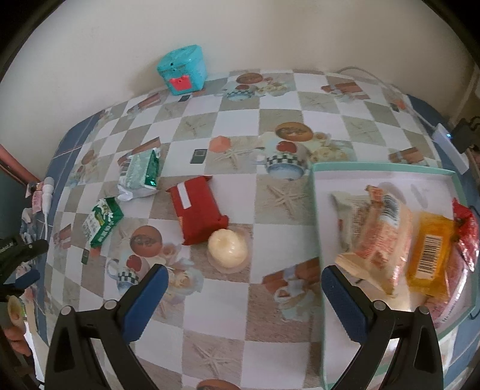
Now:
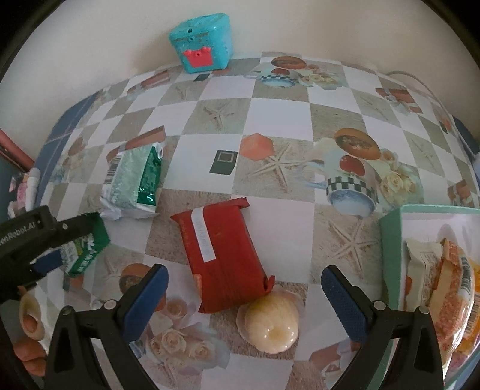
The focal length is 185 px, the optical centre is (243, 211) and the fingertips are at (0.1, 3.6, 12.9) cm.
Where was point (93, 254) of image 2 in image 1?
[111, 226]
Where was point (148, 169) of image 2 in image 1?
[151, 164]
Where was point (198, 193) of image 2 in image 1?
[183, 177]
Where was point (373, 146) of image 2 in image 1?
[307, 132]
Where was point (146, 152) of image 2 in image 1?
[149, 153]
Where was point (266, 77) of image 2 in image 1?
[230, 94]
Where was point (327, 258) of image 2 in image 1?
[265, 207]
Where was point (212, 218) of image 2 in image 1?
[189, 186]
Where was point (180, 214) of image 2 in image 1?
[171, 188]
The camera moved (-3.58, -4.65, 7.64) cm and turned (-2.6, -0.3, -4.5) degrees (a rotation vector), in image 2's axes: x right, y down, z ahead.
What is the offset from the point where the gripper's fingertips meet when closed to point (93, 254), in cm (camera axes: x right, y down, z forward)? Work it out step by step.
In image 1: (111, 226)
Lens distortion: too large to triangulate
Estimated depth: about 13.6 cm
Right of the camera: about -14.9 cm
Down from the camera: about 4.3 cm
Offset = (right, down, depth) - fingertips = (-14.9, 4.3, 13.6) - (0.1, 3.6, 12.9) = (-15.0, 0.7, 0.7) cm
Between the fingers? no
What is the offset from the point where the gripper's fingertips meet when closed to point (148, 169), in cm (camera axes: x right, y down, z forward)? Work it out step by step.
In image 1: (151, 164)
Lens distortion: too large to triangulate
Estimated depth: about 14.0 cm
Right of the camera: about -8.1 cm
Down from the camera: about -3.6 cm
Offset = (right, down, depth) - fingertips = (-8.1, -3.6, 14.0) - (0.1, 3.6, 12.9) = (-8.2, -7.2, 1.1) cm
Between the fingers? no
